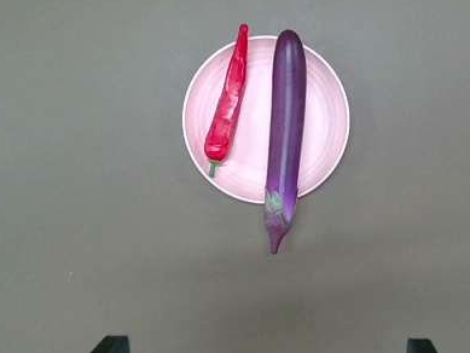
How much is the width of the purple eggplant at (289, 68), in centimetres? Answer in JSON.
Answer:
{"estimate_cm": 3.5}
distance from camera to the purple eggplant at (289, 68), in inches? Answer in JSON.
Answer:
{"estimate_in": 20.0}
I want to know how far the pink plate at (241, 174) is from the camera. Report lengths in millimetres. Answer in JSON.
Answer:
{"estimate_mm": 574}
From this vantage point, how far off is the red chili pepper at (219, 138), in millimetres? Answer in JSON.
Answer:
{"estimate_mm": 546}
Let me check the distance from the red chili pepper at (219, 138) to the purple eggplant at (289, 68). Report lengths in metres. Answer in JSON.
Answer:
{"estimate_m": 0.117}
